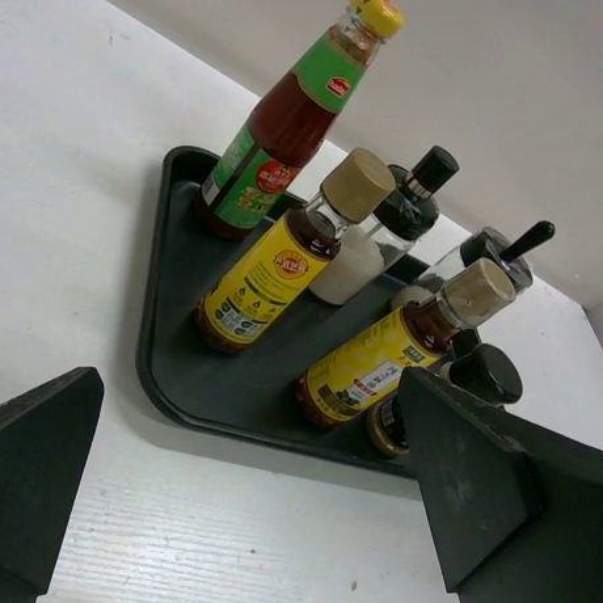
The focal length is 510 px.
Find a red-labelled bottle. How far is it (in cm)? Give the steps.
Pixel: (281, 136)
Edges: (269, 93), (326, 132)
Span in pixels = sqrt((326 - 269)^2 + (132 - 93)^2) = 69 px
True span: about 4.5 cm
Depth = focal length * true span / span in pixels = 510 * 4.5 / 69 = 33.3 cm
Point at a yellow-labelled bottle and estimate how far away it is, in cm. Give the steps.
Pixel: (292, 252)
Edges: (270, 229), (317, 273)
Span in pixels = sqrt((317 - 270)^2 + (273 - 229)^2) = 64 px
True span: about 3.5 cm
Depth = focal length * true span / span in pixels = 510 * 3.5 / 64 = 27.9 cm
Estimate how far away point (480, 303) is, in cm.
26.0
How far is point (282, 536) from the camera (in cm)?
28.8
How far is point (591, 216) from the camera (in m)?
0.727
